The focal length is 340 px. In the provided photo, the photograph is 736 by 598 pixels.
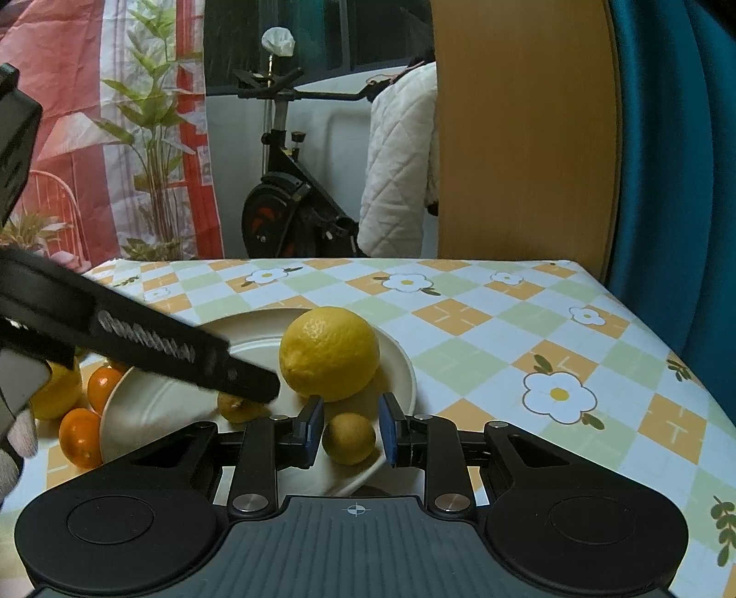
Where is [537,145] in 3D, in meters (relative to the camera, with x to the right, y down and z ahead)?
(0.281, -0.274, 0.425)

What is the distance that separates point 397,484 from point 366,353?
72 mm

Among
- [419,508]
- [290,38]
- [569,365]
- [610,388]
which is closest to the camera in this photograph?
[419,508]

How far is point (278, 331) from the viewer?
10.64 inches

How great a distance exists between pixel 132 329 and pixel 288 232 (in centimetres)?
127.2

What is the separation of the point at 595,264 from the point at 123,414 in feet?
2.032

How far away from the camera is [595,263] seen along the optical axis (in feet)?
1.472

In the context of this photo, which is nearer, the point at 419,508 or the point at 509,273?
the point at 419,508

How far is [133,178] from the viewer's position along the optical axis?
2.782 feet

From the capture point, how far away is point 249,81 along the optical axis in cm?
102.6

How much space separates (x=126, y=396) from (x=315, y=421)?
167 millimetres

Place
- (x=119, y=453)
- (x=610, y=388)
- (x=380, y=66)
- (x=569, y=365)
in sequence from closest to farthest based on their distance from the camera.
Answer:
(x=119, y=453)
(x=610, y=388)
(x=569, y=365)
(x=380, y=66)

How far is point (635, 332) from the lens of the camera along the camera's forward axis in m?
0.257

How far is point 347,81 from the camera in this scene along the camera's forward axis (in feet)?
3.821

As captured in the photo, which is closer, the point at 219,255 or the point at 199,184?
the point at 199,184

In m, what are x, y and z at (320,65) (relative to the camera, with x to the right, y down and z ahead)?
(-0.173, -1.261, 1.336)

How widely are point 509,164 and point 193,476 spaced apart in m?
0.571

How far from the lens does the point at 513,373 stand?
228 millimetres

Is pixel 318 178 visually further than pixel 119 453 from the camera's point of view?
Yes

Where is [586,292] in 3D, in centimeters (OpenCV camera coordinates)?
(27.6, -3.6, 34.4)

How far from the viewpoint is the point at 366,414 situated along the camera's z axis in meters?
0.194

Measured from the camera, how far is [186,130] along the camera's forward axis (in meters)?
0.927

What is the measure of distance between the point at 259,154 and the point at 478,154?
1.366 meters
